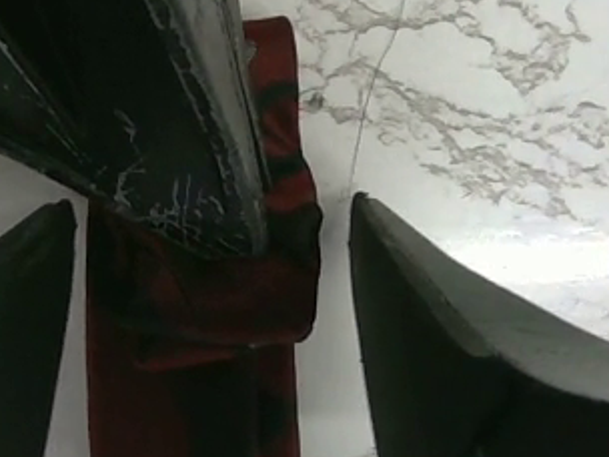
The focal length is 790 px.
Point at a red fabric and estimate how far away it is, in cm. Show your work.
Location: (191, 337)
Endpoints: (89, 309), (313, 309)
Size in pixels = 313 - 89 = 224 px
True size ≈ 4.3 cm
Depth = focal length · true size / size in pixels = 790 · 4.3 / 224 = 15.2 cm
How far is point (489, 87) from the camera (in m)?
0.154
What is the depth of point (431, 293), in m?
0.099
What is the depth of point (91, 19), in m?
0.096
